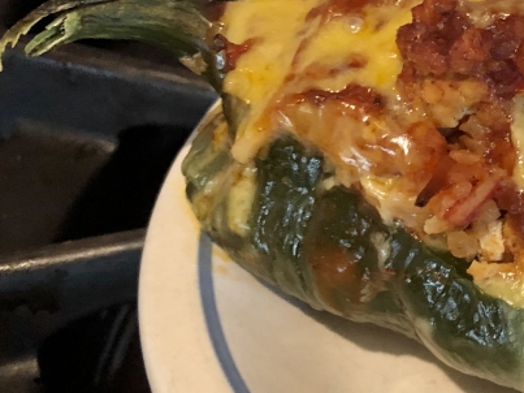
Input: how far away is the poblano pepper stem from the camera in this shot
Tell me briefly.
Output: The poblano pepper stem appears at a camera distance of 25.2 cm.
